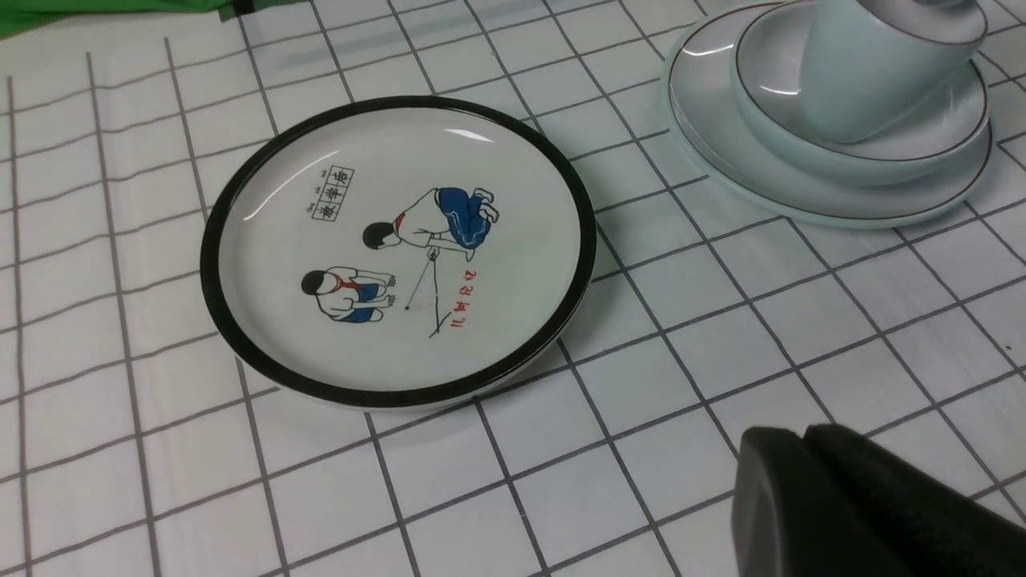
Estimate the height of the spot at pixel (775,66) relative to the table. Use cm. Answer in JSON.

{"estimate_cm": 3.6}

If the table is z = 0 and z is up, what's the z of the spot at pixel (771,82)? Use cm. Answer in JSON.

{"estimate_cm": 3.4}

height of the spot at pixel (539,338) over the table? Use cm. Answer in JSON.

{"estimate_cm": 2.2}

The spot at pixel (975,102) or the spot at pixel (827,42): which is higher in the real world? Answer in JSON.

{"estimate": "spot at pixel (827,42)"}

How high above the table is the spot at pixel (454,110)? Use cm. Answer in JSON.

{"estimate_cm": 2.1}

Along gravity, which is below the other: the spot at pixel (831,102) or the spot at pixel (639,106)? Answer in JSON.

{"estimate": "spot at pixel (639,106)"}

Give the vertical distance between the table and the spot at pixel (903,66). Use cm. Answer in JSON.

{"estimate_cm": 8.3}

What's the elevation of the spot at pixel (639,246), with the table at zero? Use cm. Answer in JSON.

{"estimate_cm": 0.0}

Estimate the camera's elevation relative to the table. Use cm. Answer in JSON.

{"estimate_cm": 29.8}

